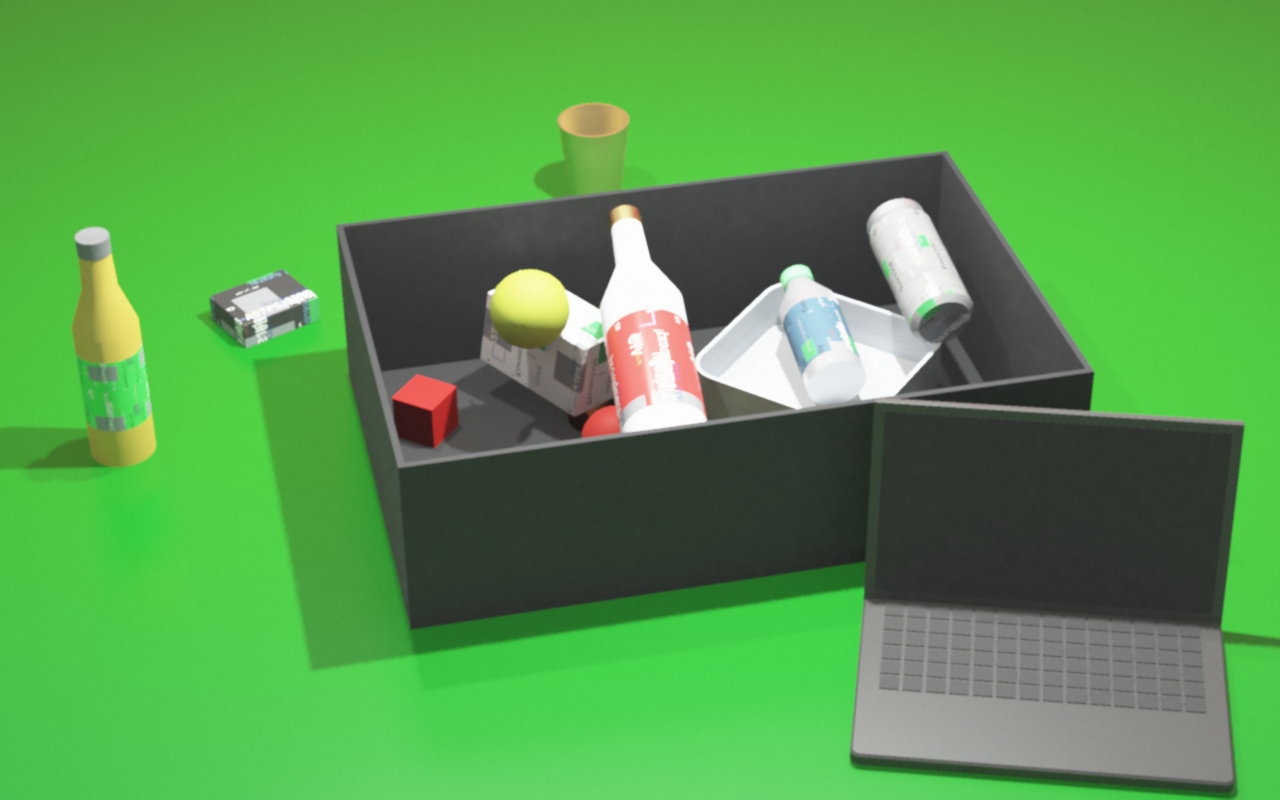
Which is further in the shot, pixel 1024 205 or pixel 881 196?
pixel 1024 205

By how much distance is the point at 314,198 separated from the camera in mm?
2826

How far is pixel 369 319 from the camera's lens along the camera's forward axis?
250.4cm

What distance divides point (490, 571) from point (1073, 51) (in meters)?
1.233

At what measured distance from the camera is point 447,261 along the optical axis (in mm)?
2488

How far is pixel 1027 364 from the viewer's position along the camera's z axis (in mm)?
2381

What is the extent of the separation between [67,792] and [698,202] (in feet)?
2.776

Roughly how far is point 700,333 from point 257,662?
62.5cm

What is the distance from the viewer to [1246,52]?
309.0 cm

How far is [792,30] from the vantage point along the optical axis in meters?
3.149

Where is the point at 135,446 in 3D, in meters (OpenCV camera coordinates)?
(-0.467, 0.043, 2.412)

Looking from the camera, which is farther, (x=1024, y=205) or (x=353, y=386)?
(x=1024, y=205)

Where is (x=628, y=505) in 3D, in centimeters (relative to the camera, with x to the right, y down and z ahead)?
(-1.0, 8.9, 219.7)

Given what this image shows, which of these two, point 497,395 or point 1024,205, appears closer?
point 497,395

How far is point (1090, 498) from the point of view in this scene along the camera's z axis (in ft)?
7.107

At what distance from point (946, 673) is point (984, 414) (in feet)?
0.707

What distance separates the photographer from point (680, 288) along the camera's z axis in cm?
256.4
